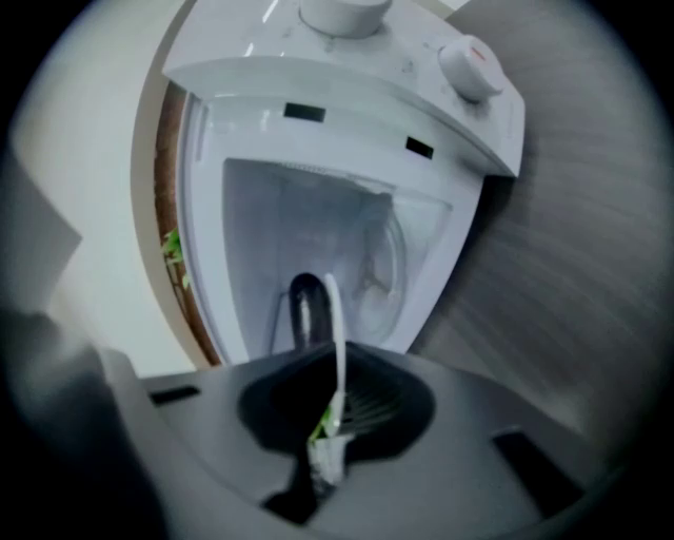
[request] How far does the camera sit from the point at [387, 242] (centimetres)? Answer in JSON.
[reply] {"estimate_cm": 22.1}
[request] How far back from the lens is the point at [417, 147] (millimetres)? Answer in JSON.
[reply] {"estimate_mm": 88}
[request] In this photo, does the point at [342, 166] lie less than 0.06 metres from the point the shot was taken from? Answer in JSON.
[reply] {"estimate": false}
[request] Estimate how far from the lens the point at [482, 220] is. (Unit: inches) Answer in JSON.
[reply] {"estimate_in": 4.9}
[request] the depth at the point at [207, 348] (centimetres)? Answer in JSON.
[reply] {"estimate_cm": 61.7}
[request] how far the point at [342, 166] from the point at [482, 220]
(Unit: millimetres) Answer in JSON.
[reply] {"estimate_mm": 149}
